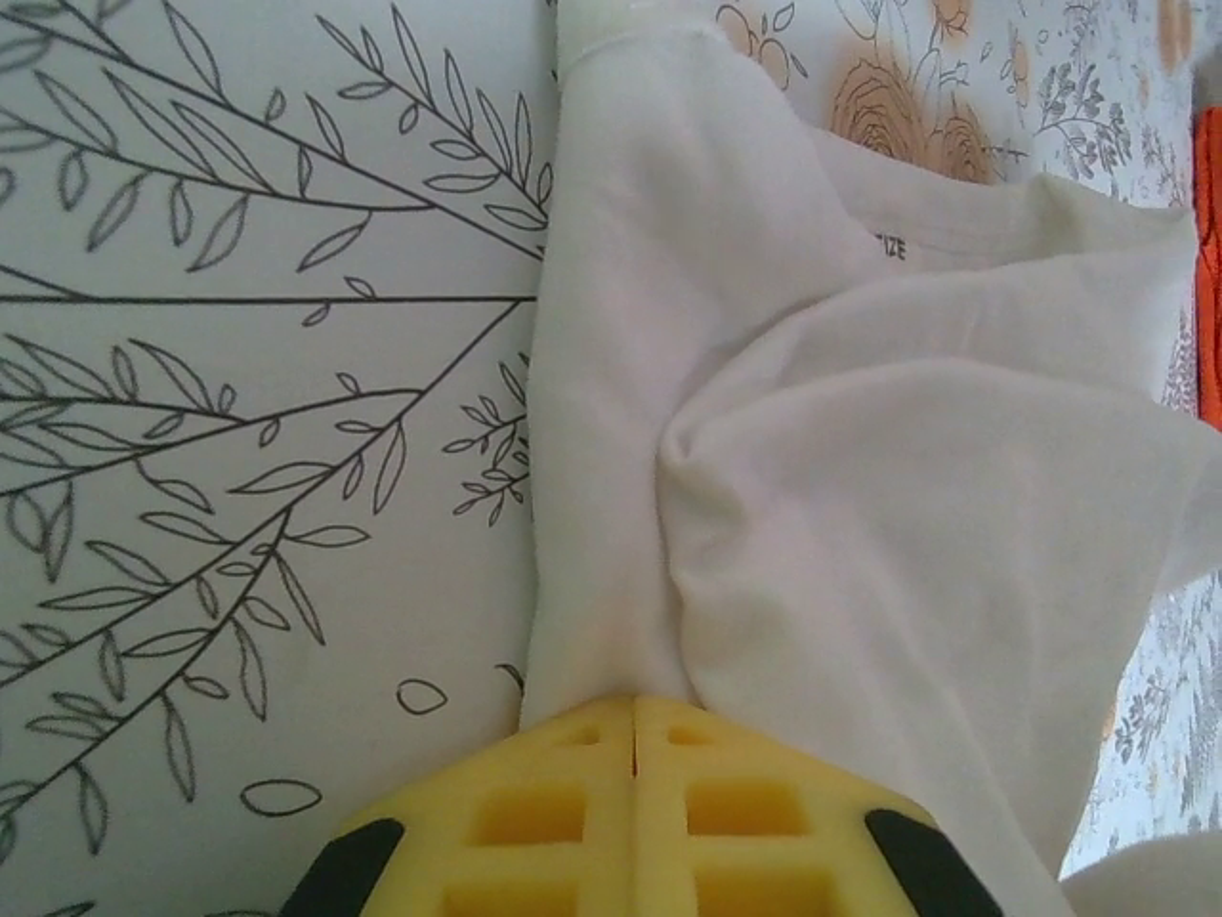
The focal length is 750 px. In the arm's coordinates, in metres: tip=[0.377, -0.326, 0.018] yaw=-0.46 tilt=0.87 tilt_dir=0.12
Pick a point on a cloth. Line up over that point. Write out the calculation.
Cloth: at (854, 440)
Spot straight below the gripper: (609, 723)
Gap right in the image ~ 0.044 m
Gap up in the image ~ 0.037 m
Image right, in the arm's axes = (cos(yaw), sin(yaw)) = (cos(-0.46), sin(-0.46)) = (0.896, -0.444)
Image up, in the arm's axes = (-sin(yaw), cos(yaw)) = (0.444, 0.896)
Move = gap right * image right + gap up * image up = 0.044 * (0.896, -0.444) + 0.037 * (0.444, 0.896) = (0.056, 0.014) m
Goal = tip + move = (0.377, -0.326) + (0.056, 0.014) = (0.433, -0.312) m
Distance to move = sqrt(0.056**2 + 0.014**2) = 0.058 m
Lined up to begin with (within 0.02 m)? 0.058 >= 0.02, so no
